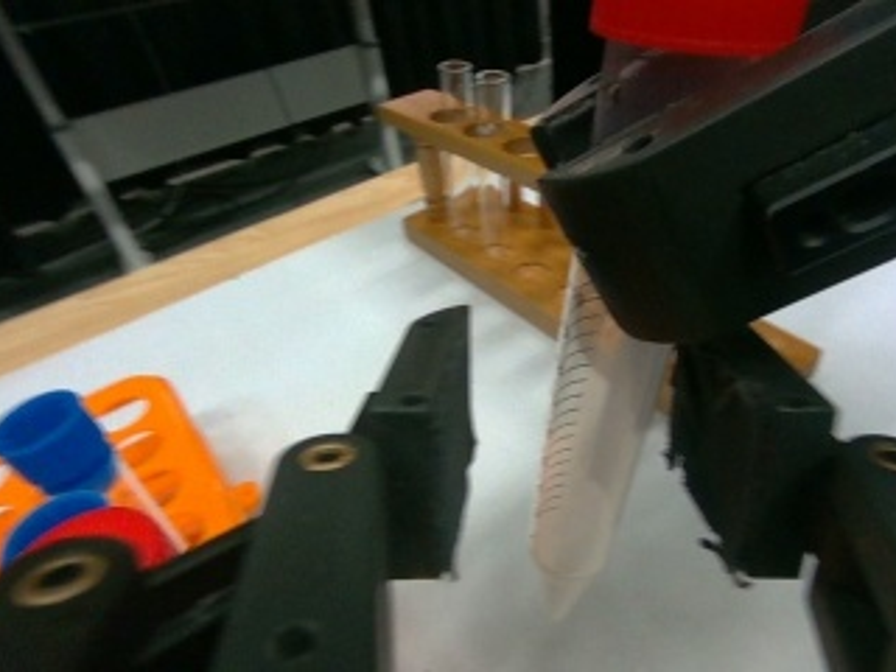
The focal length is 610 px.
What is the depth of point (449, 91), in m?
0.303
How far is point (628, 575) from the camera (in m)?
0.208
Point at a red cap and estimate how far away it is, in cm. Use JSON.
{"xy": [698, 26], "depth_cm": 6.0}
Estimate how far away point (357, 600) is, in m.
0.051
